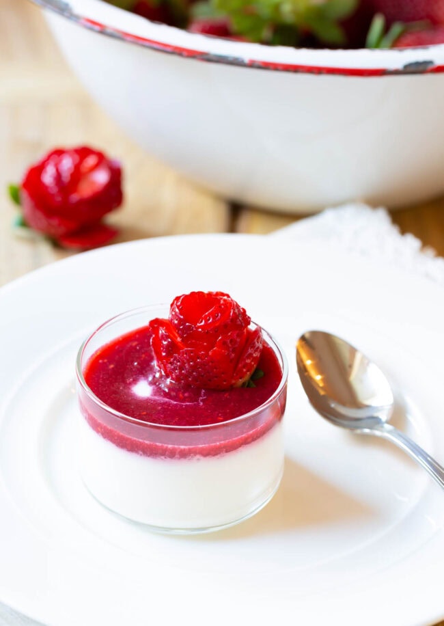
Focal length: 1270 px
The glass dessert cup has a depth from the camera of 41 centimetres.
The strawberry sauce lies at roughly 42 centimetres from the camera.
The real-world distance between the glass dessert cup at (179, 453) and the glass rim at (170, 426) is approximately 1 centimetre.
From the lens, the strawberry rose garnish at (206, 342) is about 42 centimetres away.
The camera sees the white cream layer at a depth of 42 centimetres.
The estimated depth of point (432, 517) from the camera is 43 centimetres.
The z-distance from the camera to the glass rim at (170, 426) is 41 centimetres.
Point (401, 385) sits 49 centimetres from the camera.
